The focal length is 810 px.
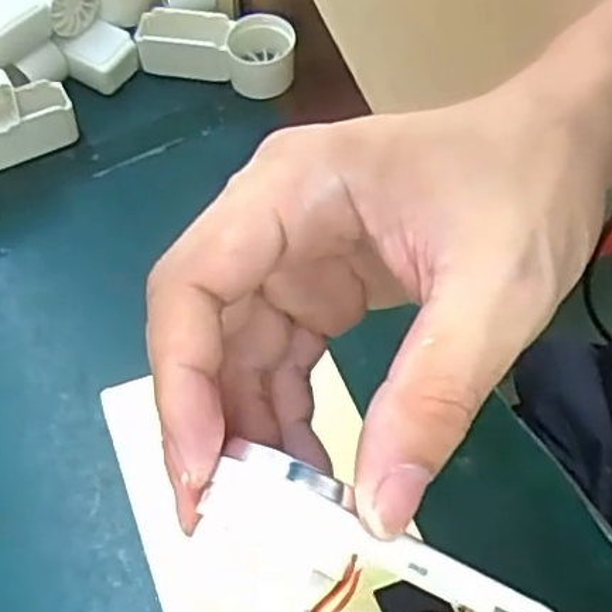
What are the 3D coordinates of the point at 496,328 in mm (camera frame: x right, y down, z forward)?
(42, 5, 187)

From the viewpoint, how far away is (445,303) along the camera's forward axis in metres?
0.189

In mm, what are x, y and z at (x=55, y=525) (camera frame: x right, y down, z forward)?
(-105, 92, 335)

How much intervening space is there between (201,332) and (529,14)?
1.089ft

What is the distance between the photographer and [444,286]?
0.191m

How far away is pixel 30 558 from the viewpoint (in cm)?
32.7

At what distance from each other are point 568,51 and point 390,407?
0.445ft

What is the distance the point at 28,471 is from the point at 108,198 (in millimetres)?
159

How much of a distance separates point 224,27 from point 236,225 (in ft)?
1.022

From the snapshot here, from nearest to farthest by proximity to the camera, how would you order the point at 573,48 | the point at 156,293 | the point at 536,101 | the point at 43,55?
the point at 156,293
the point at 536,101
the point at 573,48
the point at 43,55

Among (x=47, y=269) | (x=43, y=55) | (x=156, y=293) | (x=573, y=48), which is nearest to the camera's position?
(x=156, y=293)

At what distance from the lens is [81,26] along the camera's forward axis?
0.462 m

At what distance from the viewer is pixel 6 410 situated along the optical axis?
1.210 ft

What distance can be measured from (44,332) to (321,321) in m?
0.199

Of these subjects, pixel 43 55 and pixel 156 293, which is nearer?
pixel 156 293

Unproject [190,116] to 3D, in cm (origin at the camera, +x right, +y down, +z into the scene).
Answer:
(-6.8, -11.1, 46.7)

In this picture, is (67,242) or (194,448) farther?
(67,242)

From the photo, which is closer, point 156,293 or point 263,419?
point 156,293

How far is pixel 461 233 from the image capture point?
19.4 centimetres

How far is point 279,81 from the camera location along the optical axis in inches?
18.41

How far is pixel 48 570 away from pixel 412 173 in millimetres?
229

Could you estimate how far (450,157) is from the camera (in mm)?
201

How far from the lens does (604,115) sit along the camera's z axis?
0.224 meters
